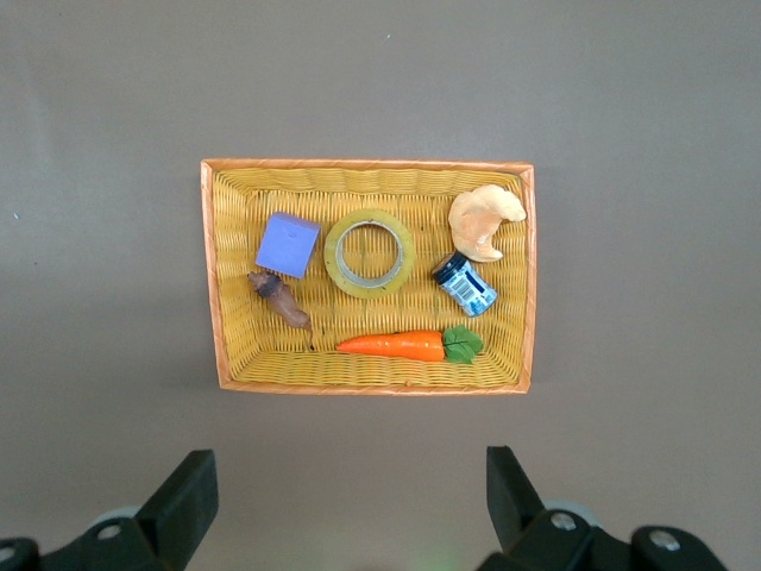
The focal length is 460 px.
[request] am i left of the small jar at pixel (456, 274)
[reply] Yes.
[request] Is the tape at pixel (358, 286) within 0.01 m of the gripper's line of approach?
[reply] No.
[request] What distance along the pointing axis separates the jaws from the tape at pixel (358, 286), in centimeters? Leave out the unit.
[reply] 42.4
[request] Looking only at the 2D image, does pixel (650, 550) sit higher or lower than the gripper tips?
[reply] Lower.
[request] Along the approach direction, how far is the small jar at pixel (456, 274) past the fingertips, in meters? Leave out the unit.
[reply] 0.419
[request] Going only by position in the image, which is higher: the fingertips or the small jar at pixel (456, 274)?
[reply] The small jar at pixel (456, 274).
